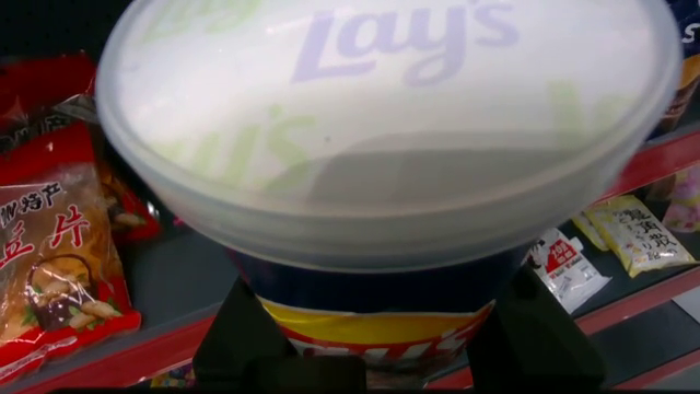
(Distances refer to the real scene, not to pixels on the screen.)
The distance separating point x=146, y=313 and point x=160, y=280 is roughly 1.7in.
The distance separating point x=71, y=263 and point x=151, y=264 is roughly 3.2in.
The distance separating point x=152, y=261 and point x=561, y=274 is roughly 28.8in.
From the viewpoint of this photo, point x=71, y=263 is 15.0in away.
